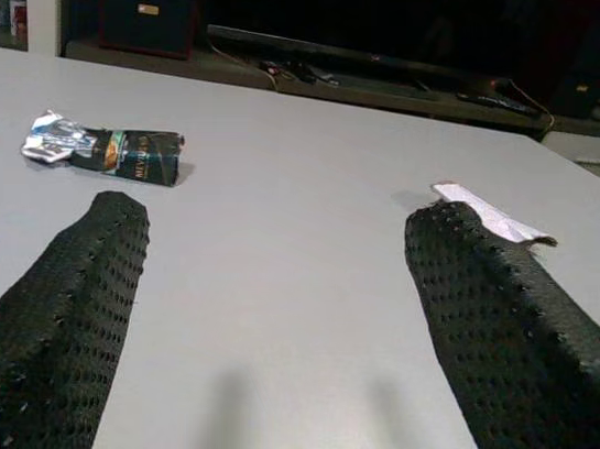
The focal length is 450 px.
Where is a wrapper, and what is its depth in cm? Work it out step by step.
Location: (133, 154)
Edges: (30, 134), (178, 160)
Size in pixels = √((178 - 30)² + (160 - 134)²) = 150 px
Physical size ≈ 12.5 cm
Distance = focal length · physical size / size in pixels = 450 · 12.5 / 150 = 37.5 cm
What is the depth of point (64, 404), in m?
0.06
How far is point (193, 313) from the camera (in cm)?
24.6
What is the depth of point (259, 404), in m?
0.20
